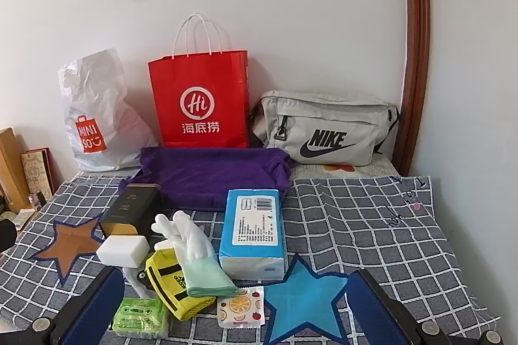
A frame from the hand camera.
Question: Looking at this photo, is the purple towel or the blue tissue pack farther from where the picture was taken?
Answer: purple towel

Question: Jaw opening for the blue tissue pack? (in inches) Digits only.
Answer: 3.5

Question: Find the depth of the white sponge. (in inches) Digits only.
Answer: 14.9

